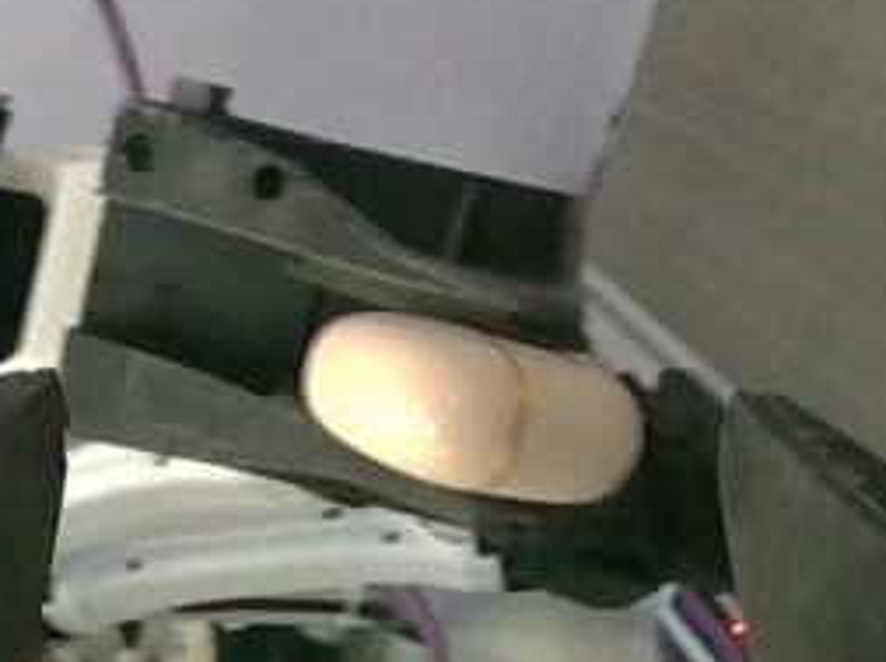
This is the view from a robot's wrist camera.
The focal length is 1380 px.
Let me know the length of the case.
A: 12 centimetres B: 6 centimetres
B: 6 centimetres
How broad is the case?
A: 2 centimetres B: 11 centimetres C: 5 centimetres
A: 2 centimetres
